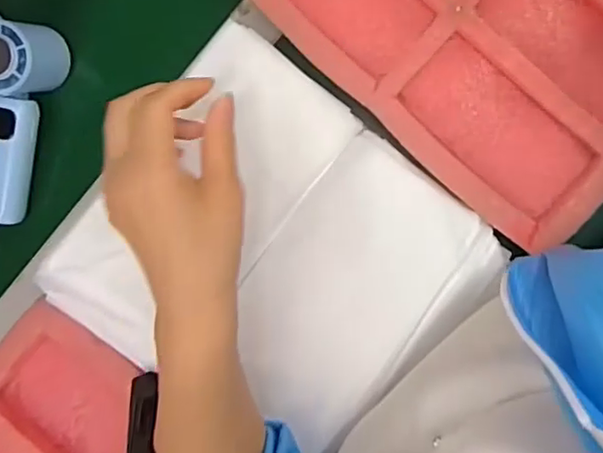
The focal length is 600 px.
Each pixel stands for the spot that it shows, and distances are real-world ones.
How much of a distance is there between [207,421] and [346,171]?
0.181 meters

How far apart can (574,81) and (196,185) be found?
286mm

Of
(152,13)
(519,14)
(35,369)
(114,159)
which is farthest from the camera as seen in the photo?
(152,13)

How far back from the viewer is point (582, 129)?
412 mm

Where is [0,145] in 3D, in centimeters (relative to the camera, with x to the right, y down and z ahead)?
(-23.3, -6.5, 47.5)

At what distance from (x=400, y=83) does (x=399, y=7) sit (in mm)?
55

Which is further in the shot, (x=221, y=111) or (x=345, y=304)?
(x=345, y=304)

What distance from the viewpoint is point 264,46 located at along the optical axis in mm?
424

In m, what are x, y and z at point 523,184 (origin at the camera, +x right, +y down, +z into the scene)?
(0.165, -0.032, 0.431)

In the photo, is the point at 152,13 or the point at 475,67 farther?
the point at 152,13

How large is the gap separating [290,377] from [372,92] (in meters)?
0.211

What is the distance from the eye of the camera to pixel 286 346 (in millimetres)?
437

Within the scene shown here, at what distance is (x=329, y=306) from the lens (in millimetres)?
435

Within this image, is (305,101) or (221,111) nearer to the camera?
(221,111)

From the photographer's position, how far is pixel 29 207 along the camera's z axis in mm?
506

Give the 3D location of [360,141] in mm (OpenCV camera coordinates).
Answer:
(42, -61, 416)

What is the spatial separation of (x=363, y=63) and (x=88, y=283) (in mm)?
259

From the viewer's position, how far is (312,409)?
1.447 ft

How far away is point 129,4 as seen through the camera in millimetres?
556

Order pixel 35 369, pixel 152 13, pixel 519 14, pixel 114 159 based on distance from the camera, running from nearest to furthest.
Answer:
pixel 114 159 → pixel 519 14 → pixel 35 369 → pixel 152 13

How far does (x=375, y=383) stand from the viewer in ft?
1.426

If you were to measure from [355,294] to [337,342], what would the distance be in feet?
0.120

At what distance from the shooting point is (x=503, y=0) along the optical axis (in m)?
0.411
